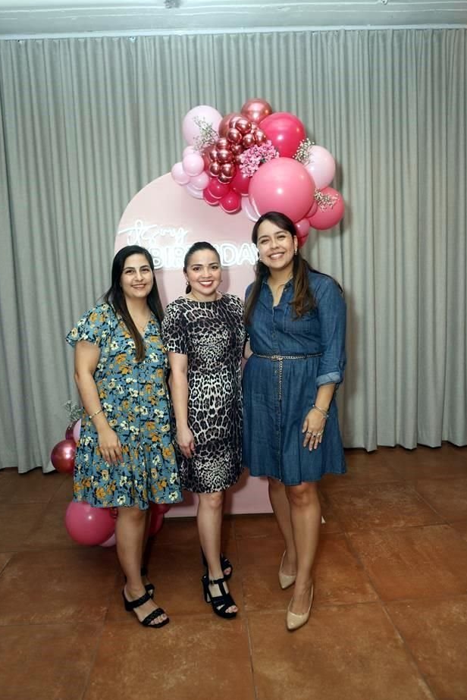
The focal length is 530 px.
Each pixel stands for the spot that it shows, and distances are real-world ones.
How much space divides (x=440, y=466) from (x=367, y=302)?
3.82 feet

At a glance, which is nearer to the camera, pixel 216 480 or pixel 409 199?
pixel 216 480

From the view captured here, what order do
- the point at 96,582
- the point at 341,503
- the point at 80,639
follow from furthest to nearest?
the point at 341,503
the point at 96,582
the point at 80,639

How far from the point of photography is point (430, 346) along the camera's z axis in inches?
144

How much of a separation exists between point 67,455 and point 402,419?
2.31 m

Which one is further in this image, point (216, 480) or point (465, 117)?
point (465, 117)

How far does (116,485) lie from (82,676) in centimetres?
62

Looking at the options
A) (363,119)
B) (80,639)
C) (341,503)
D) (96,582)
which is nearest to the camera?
(80,639)

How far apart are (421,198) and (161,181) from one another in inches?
74.4

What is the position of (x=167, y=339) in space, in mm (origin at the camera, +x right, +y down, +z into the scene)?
(-243, -39, 1942)

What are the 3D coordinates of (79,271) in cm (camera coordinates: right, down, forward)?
(-102, -52, 351)

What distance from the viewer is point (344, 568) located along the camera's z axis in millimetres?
2296

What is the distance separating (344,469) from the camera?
2007 millimetres

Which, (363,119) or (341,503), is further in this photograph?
(363,119)

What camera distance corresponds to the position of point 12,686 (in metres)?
1.72

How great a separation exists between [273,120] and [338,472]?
5.26ft

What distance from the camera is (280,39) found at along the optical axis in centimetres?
338

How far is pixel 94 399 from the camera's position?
1.89 metres

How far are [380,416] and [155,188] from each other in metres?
2.23

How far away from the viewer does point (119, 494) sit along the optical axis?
1.94 m

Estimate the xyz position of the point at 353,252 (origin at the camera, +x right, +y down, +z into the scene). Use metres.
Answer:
(0.81, -0.66, 3.58)

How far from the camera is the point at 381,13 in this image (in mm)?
3234

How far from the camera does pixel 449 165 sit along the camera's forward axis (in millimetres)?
3560
